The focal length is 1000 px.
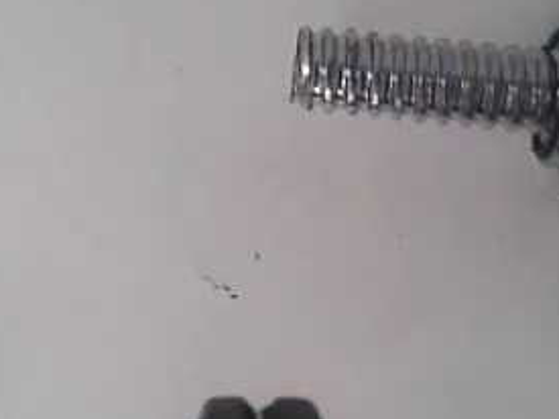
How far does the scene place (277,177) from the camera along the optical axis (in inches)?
13.42

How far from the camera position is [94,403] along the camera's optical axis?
353 mm

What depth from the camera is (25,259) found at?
1.138ft

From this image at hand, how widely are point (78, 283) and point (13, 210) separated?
34 mm

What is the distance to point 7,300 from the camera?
1.145ft

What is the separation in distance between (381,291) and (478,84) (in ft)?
0.294

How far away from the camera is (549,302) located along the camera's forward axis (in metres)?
0.344

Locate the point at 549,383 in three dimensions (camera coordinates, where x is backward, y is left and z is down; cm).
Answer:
(-34.7, -9.2, 5.9)

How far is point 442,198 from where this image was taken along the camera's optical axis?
341mm

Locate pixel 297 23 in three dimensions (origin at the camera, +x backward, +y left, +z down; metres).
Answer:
(-0.334, -0.006, -0.062)

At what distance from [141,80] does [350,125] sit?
73 millimetres

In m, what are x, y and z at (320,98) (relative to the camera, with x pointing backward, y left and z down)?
(-0.289, -0.012, -0.032)

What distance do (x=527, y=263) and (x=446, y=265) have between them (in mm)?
27

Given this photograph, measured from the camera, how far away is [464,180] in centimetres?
34.0

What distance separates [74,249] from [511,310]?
5.97 inches

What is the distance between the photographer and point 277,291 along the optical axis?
0.346m

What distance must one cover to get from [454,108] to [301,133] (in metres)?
0.067

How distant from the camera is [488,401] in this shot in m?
0.348
